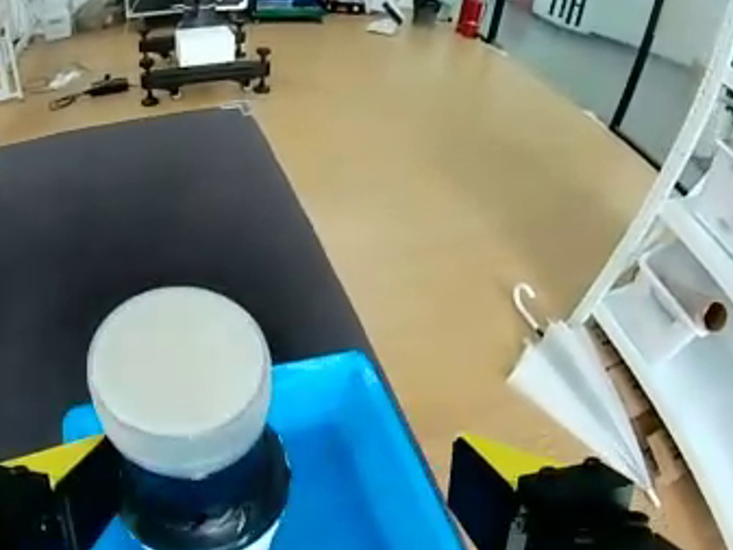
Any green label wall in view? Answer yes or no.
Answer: No
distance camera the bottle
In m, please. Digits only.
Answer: 0.075
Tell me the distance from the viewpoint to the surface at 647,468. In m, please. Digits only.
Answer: 1.094
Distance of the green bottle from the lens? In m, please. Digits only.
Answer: Can't see any green bottle
